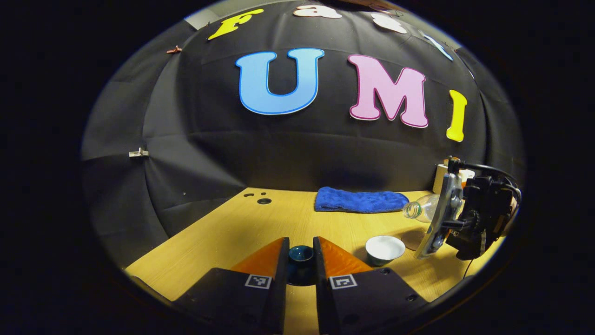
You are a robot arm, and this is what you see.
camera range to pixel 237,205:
501mm
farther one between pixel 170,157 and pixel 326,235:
pixel 170,157
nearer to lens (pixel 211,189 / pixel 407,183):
pixel 407,183
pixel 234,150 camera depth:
573mm
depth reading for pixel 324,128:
503mm
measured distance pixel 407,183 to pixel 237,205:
726mm
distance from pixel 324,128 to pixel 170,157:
671mm
